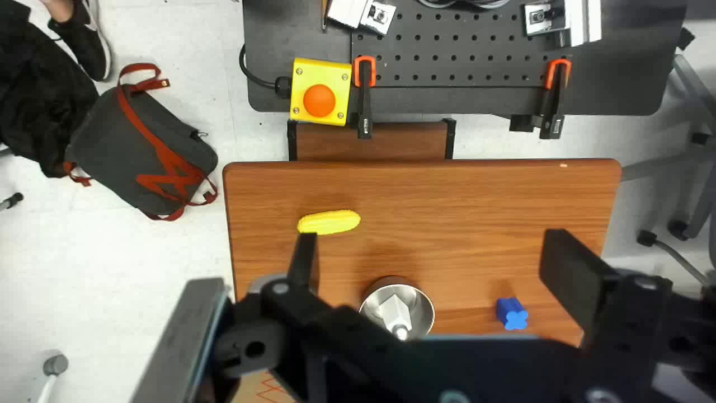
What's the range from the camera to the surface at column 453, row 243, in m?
~0.659 meters
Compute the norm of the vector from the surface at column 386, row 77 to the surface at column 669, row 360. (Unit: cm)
~50.3 centimeters
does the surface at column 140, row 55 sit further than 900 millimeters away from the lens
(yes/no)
yes
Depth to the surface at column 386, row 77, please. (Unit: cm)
~56.5 centimeters
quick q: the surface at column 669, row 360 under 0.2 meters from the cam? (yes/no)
yes
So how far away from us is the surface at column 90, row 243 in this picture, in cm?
~139.4 centimeters
